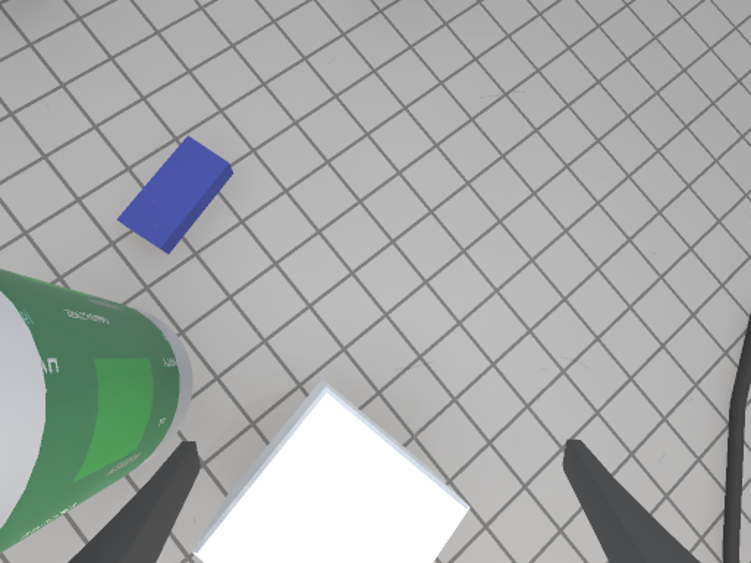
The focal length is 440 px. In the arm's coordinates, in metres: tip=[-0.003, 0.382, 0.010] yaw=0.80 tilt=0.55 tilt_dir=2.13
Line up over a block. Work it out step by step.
Block: pixel (176, 195)
Going straight down, the gripper lands at: (378, 449)
Offset right in the image ≈ -0.062 m
Offset up in the image ≈ 0.074 m
Image right, in the arm's axes = (cos(yaw), sin(yaw)) = (cos(0.80), sin(0.80)) = (0.697, 0.717)
Image up, in the arm's axes = (-sin(yaw), cos(yaw)) = (-0.717, 0.697)
Move = offset right × image right + offset up × image up = -0.062 × (0.697, 0.717) + 0.074 × (-0.717, 0.697) = (-0.096, 0.007) m
New position = tip + move = (-0.003, 0.382) + (-0.096, 0.007) = (-0.099, 0.389) m
Length of the move = √((-0.096)² + 0.007²) = 0.096 m
Lined up before moving (within 0.02 m)? 0.096 ≥ 0.02, so no
